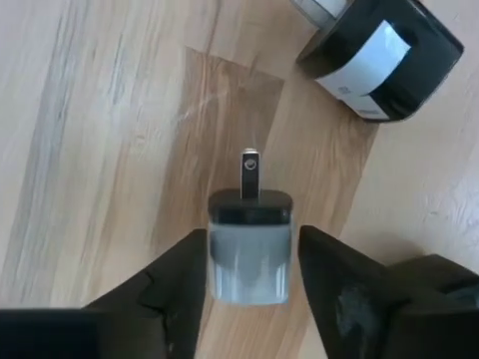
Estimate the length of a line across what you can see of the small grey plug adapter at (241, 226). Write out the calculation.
Actual span ≈ 2.7 cm
Edge pixels: (209, 226), (291, 226)
Apparent span = 291 − 209 = 82 px
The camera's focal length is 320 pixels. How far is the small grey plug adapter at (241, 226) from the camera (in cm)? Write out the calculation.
Distance = focal length × actual span ÷ apparent span = 320 × 2.7 ÷ 82 = 10.5 cm
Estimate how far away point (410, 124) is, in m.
0.136
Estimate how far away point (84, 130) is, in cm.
12.5
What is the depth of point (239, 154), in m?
0.132
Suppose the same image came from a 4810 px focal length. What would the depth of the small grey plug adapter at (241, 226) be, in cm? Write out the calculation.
Distance = focal length × actual span ÷ apparent span = 4810 × 2.7 ÷ 82 = 158.4 cm
